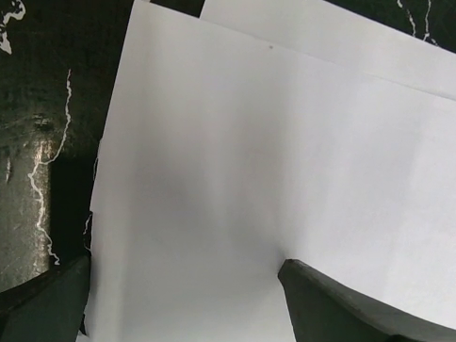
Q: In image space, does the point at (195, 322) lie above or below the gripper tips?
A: below
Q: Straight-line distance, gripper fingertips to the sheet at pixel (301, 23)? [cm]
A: ~10.5 cm
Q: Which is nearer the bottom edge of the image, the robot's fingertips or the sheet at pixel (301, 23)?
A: the robot's fingertips
